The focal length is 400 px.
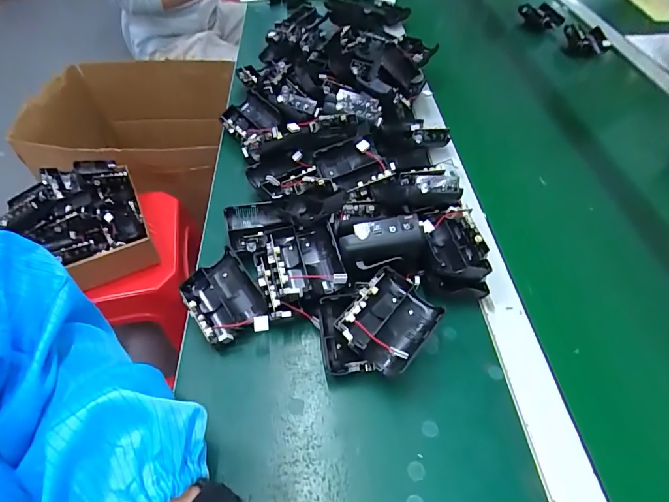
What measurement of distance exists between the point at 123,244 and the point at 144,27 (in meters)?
0.773

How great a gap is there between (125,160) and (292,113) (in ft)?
1.839

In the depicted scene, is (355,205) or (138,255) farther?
(138,255)

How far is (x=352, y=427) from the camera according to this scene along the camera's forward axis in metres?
0.339

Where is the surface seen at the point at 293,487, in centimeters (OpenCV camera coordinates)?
(-3.2, 18.2, 30.9)

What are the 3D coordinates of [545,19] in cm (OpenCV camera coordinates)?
(42.2, -46.4, 80.3)

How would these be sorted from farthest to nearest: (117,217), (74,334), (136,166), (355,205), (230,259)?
(136,166) > (117,217) > (355,205) > (230,259) > (74,334)

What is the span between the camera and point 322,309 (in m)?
0.372

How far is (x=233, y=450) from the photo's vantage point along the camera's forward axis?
326mm

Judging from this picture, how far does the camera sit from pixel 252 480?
311 mm

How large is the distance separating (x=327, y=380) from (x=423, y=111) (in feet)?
1.426

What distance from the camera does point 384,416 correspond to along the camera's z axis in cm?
34.4

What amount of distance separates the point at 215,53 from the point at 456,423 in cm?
131.7

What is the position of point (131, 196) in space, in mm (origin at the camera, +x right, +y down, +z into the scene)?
(-424, -113, 818)

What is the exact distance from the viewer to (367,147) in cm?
47.9

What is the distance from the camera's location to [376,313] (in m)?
0.361

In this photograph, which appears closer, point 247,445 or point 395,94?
point 247,445

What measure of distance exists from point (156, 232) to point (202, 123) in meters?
0.488

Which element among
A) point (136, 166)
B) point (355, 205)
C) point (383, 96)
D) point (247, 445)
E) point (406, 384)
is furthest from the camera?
point (136, 166)

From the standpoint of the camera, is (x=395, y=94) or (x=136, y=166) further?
(x=136, y=166)

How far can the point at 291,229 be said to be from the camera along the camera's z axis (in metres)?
0.414

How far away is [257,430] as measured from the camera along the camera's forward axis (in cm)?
33.6

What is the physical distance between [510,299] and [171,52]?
1256 mm
